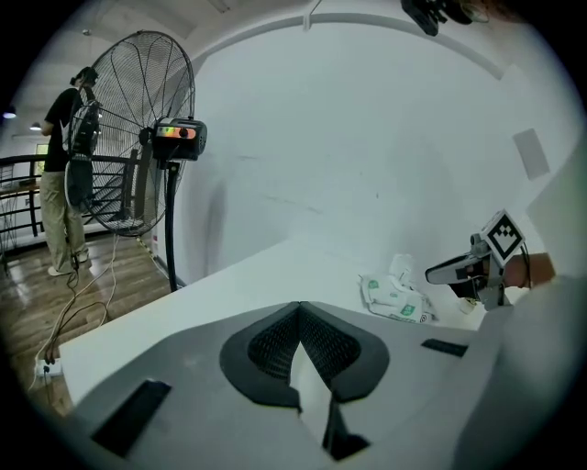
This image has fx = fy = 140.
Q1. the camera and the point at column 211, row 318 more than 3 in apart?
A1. Yes

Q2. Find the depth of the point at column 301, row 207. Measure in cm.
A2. 50.8 cm

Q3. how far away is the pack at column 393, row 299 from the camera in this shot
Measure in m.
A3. 0.217 m

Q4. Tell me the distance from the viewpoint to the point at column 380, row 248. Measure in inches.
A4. 17.2 in

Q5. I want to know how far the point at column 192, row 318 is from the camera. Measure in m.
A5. 0.128 m

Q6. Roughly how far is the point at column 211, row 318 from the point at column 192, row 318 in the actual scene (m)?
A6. 0.024 m

